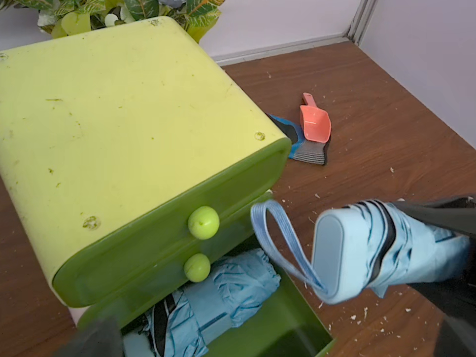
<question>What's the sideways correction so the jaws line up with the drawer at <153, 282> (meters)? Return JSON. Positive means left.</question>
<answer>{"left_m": 0.097}</answer>
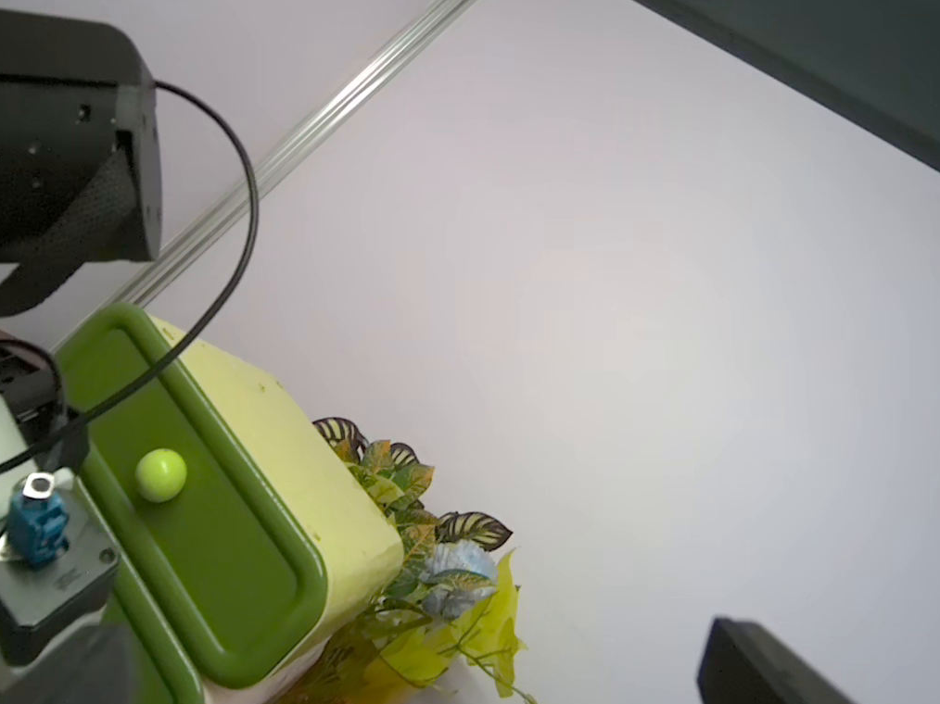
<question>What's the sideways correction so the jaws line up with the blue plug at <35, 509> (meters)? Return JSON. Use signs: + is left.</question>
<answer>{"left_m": 0.110}</answer>
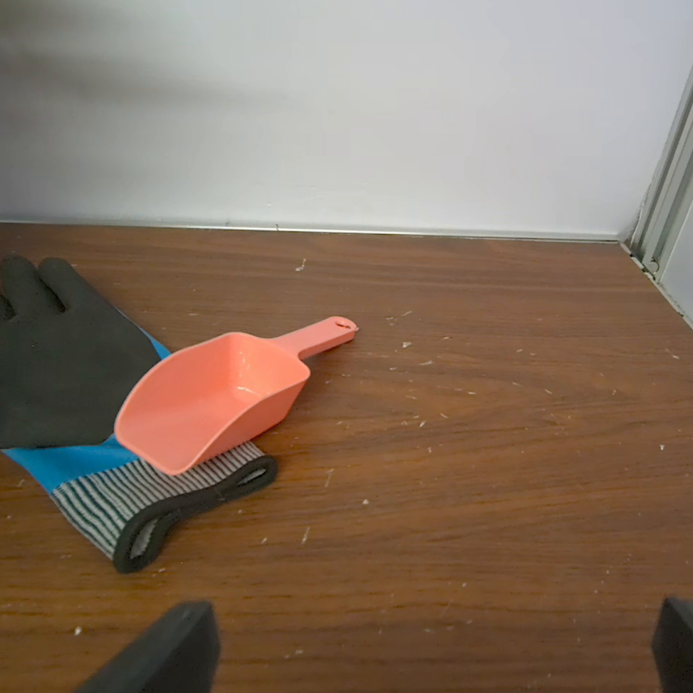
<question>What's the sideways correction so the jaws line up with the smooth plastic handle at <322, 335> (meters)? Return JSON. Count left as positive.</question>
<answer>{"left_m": 0.063}</answer>
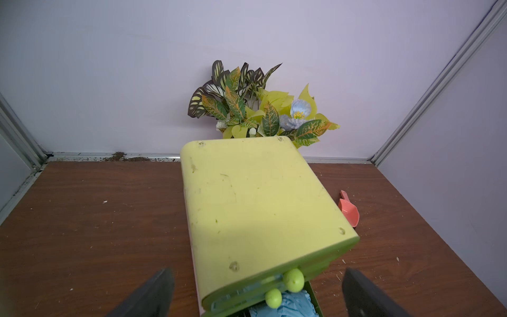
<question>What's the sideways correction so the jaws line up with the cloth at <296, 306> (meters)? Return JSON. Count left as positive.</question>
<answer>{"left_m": -0.068}</answer>
